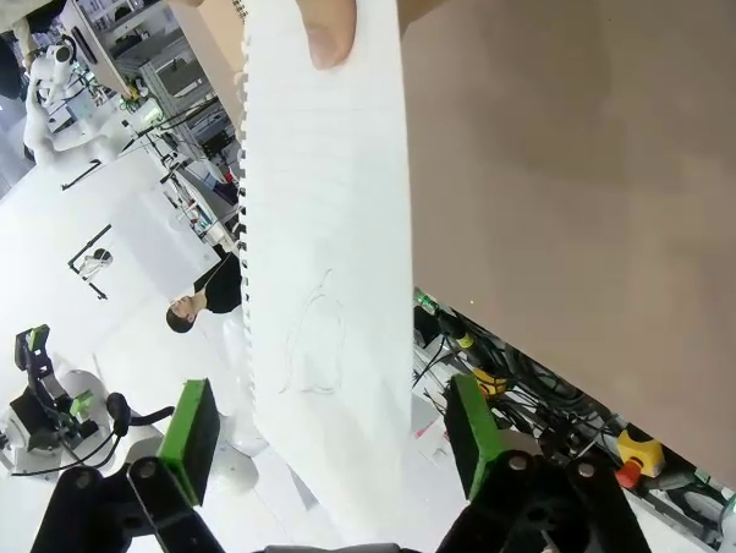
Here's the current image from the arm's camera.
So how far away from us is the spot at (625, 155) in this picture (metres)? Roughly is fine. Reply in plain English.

0.2 meters from the camera.

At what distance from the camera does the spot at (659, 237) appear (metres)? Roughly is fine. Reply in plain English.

Approximately 0.2 meters.

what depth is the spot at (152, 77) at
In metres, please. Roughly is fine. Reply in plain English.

The depth is 1.7 meters.

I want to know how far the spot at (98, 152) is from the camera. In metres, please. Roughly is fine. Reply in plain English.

The camera is 1.8 meters from the spot at (98, 152).

